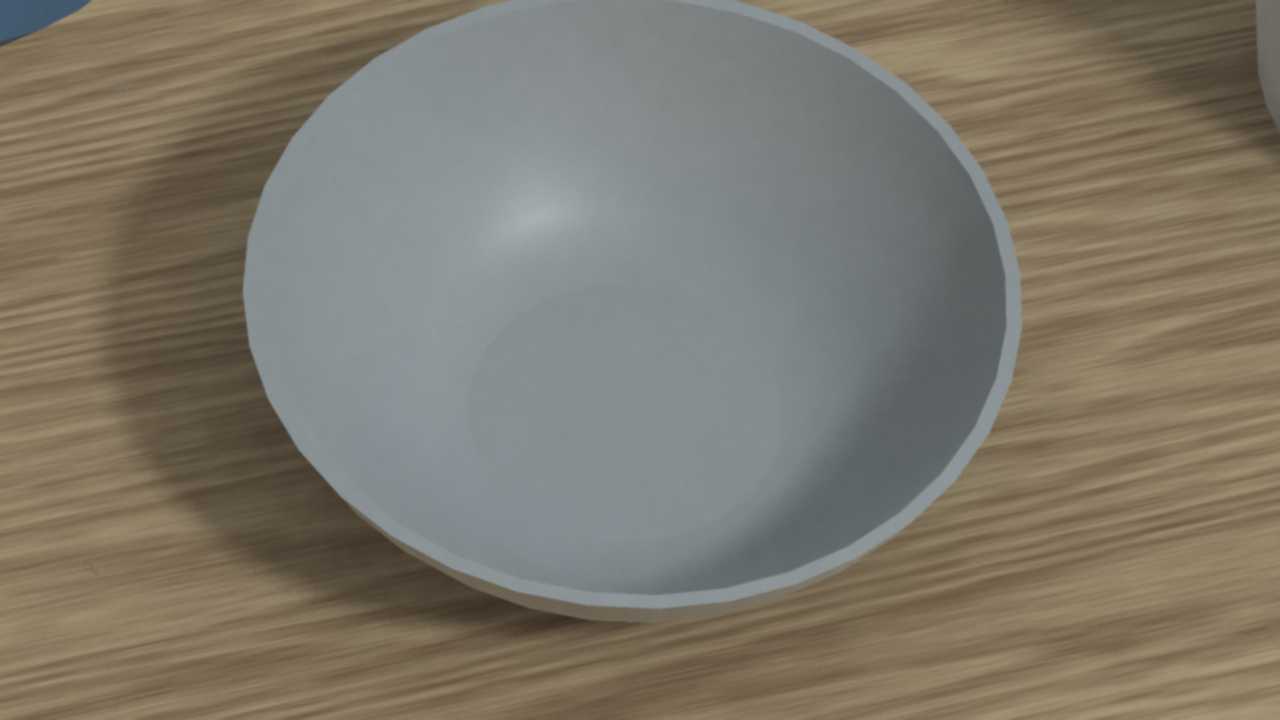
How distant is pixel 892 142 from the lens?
38.56 inches

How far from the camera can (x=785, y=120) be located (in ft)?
3.25

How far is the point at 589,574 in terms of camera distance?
952 mm

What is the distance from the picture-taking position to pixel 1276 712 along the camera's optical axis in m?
0.95

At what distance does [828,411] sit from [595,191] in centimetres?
6.9

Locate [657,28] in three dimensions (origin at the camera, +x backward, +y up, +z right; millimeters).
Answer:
(-990, 68, 4)

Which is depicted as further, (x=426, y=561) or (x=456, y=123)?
(x=456, y=123)

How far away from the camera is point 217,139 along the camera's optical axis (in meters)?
1.02

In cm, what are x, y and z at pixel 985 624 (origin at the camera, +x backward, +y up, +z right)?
(-95.6, -5.2, 6.8)

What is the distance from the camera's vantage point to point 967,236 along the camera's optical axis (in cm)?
96.4

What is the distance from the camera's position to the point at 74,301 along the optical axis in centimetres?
99.3

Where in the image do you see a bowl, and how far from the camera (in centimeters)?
(632, 303), 99.4 centimeters

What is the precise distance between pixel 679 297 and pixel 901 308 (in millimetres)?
49

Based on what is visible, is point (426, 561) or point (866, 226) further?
point (866, 226)

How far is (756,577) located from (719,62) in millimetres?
116

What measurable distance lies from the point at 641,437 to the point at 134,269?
113 mm

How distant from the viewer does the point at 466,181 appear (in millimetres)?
992
